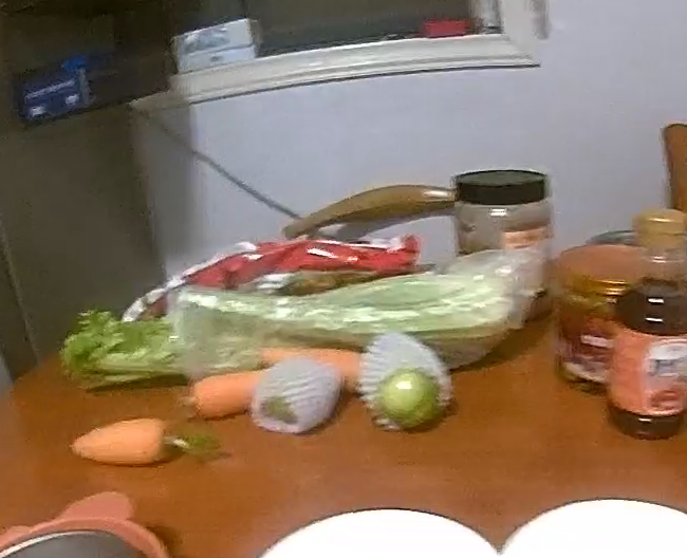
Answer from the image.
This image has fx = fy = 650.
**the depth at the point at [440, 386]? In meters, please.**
From the lens, the point at [440, 386] is about 0.443 meters away.

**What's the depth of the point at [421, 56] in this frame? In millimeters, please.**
From the viewpoint of this photo, the point at [421, 56] is 1382 millimeters away.

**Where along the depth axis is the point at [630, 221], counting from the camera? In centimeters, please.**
From the lens, the point at [630, 221] is about 143.2 centimeters away.

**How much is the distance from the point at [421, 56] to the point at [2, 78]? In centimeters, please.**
distance from the point at [421, 56] to the point at [2, 78] is roughly 85.2 centimeters

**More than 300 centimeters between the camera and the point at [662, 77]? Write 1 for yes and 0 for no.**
0

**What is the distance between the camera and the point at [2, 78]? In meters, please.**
In camera coordinates, the point at [2, 78] has a depth of 0.962 meters.

